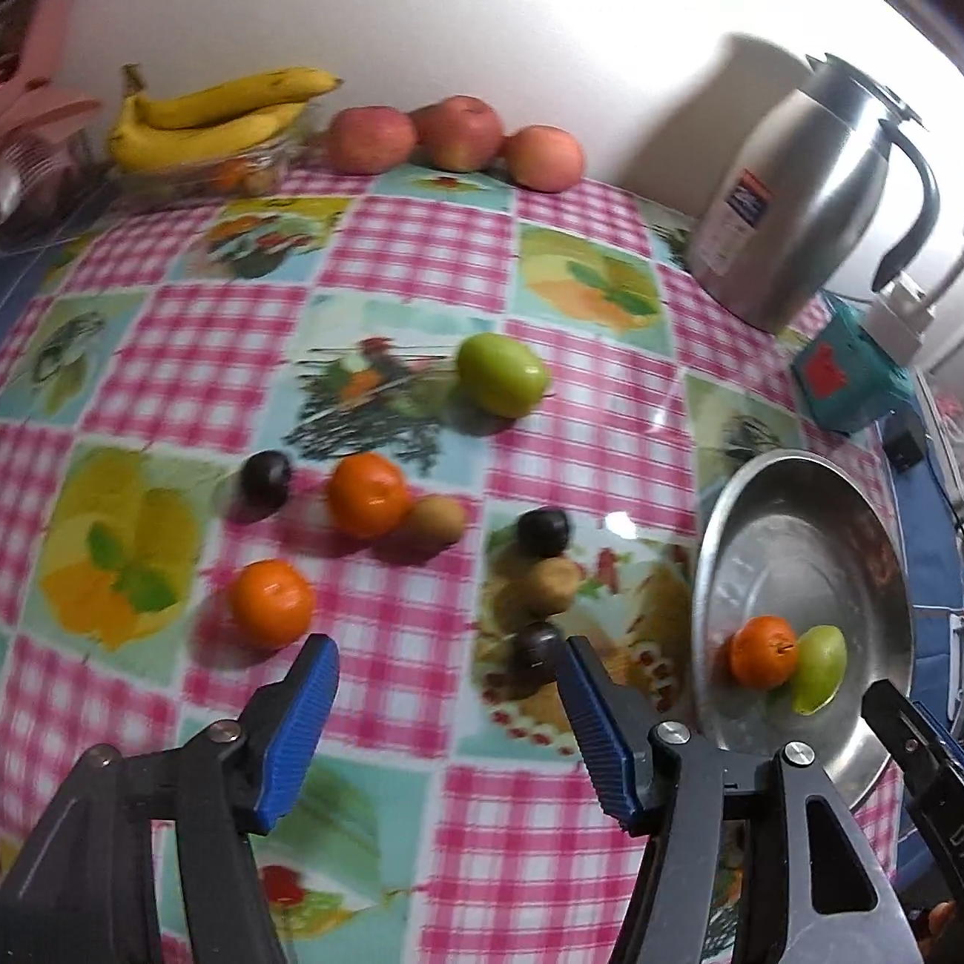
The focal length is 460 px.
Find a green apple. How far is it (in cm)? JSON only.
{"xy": [501, 372], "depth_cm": 20.4}
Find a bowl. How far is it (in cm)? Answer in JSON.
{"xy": [806, 474], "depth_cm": 21.9}
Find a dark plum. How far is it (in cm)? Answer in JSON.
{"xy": [535, 649], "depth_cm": 17.7}
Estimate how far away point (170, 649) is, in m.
0.177
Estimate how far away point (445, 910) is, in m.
0.143
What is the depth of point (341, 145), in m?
0.273
